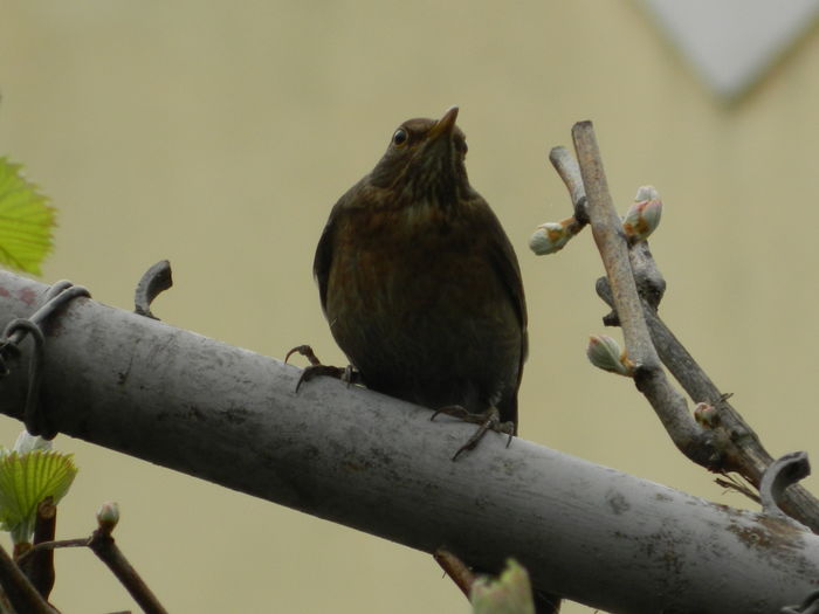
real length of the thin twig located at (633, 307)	14.9 centimeters
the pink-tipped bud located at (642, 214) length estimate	2.6 centimeters
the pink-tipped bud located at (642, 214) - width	1.4 centimeters
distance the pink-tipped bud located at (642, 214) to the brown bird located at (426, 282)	20.5 centimeters
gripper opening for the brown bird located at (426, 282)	10.5 centimeters
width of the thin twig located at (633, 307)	1.0 centimeters
